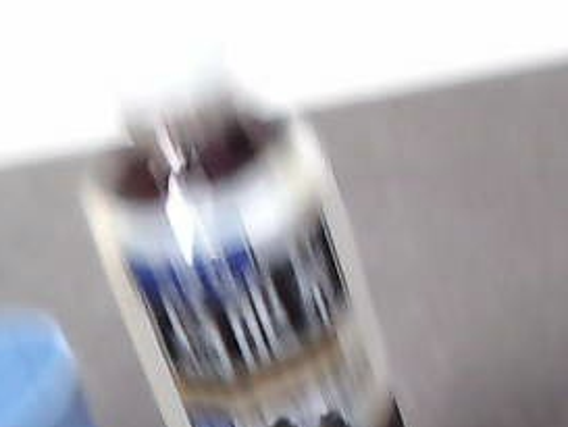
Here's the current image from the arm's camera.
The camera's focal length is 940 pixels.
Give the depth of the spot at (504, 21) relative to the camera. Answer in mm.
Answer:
689 mm
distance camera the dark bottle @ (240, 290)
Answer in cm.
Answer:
20.8 cm
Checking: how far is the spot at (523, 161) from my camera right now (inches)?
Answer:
22.5 in
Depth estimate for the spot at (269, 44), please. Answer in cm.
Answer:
73.0 cm
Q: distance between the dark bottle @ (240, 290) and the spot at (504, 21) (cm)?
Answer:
53.5 cm
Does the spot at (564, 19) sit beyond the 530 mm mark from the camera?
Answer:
yep
